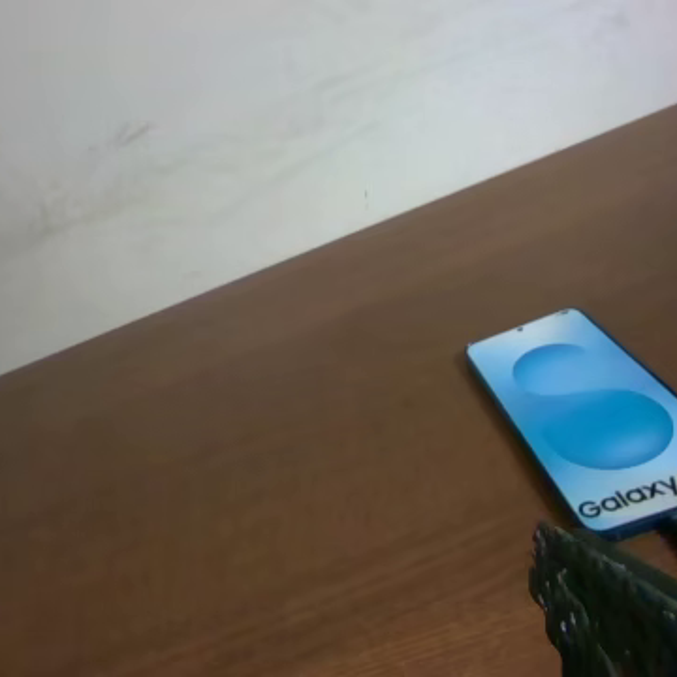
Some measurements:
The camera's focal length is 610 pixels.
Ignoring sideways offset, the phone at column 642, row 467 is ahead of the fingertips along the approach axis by 14.9 cm.
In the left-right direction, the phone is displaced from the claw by 16.8 cm to the right.
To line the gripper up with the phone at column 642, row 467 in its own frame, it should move 16.8 cm to the right and 9.9 cm down.
